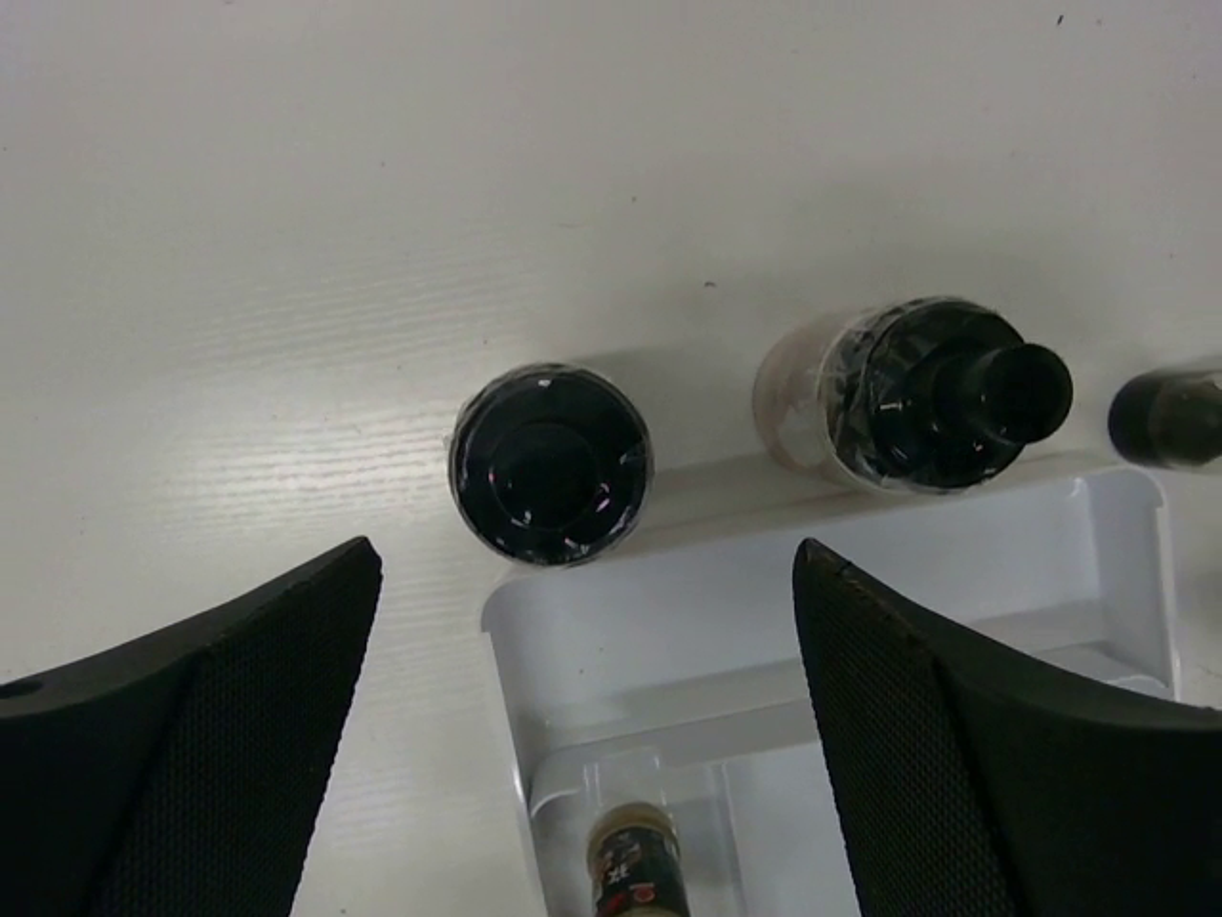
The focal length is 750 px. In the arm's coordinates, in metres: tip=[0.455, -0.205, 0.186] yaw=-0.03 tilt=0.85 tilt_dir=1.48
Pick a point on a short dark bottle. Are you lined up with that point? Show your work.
Short dark bottle: pixel (548, 449)
Where the gripper would land if lowered straight down: (576, 524)
Gap right in the picture ≈ -0.007 m
Gap up in the picture ≈ 0.020 m
Picture right, in the arm's axes = (cos(yaw), sin(yaw)) = (cos(-0.03), sin(-0.03)) = (1.000, -0.030)
Picture up, in the arm's axes = (-sin(yaw), cos(yaw)) = (0.030, 1.000)
Move = gap right · picture right + gap up · picture up = -0.007 · (1.000, -0.030) + 0.020 · (0.030, 1.000) = (-0.006, 0.020) m
New position = tip + move = (0.455, -0.205) + (-0.006, 0.020) = (0.449, -0.185) m
Distance to move = √((-0.006)² + 0.020²) = 0.021 m
Lined up (within 0.02 m)? 0.021 ≥ 0.02, so no
